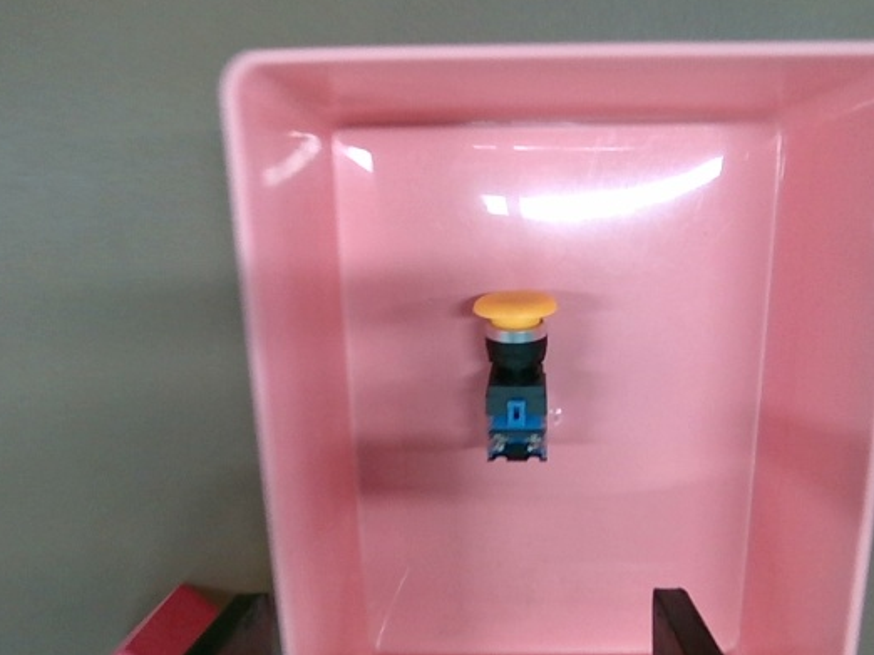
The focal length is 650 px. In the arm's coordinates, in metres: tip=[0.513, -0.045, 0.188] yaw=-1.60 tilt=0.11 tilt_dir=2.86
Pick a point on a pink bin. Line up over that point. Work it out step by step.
Pink bin: pixel (710, 200)
Spot straight below the gripper: (487, 423)
Offset right in the picture ≈ 0.109 m
Offset up in the picture ≈ 0.102 m
Picture right, in the arm's axes = (cos(yaw), sin(yaw)) = (cos(-1.60), sin(-1.60)) = (-0.029, -1.000)
Picture up, in the arm's axes = (-sin(yaw), cos(yaw)) = (1.000, -0.029)
Move = offset right × picture right + offset up × picture up = 0.109 × (-0.029, -1.000) + 0.102 × (1.000, -0.029) = (0.099, -0.112) m
Goal = tip + move = (0.513, -0.045) + (0.099, -0.112) = (0.612, -0.157) m
Length of the move = √(0.099² + (-0.112)²) = 0.149 m
Lined up before moving (within 0.02 m)? 0.149 ≥ 0.02, so no
